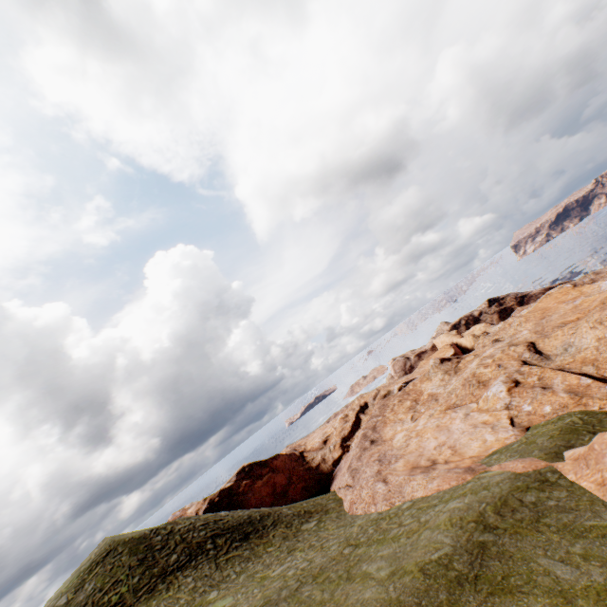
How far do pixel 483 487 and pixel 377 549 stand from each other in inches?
250

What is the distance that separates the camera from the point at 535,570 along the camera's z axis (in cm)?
953

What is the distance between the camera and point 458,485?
1808cm

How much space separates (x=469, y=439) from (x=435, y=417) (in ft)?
23.5

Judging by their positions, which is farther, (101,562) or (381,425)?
(381,425)

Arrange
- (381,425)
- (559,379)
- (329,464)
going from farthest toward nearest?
(329,464) → (381,425) → (559,379)

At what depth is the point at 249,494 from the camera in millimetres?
39562

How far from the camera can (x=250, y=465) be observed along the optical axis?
143 feet

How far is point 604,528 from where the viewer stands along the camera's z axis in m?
10.1

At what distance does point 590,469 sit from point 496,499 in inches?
159

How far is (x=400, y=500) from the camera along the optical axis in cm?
2134

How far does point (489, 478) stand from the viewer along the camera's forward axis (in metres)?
16.6

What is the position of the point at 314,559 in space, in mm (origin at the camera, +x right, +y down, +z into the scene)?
(654, 15317, 18188)

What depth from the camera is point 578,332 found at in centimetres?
2728

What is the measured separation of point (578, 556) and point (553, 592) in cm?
175

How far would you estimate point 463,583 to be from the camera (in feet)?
33.0

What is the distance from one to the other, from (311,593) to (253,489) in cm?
2945

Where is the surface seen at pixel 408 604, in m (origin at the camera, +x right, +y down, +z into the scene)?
(3.42, 9.81, 9.89)

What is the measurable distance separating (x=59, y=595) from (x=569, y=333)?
159ft

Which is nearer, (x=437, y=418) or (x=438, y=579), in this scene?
(x=438, y=579)

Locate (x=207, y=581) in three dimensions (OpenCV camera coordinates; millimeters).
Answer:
(-6641, 19204, 20938)

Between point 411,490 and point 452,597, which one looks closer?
point 452,597

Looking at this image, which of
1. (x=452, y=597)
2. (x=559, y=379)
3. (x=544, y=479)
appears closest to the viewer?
(x=452, y=597)
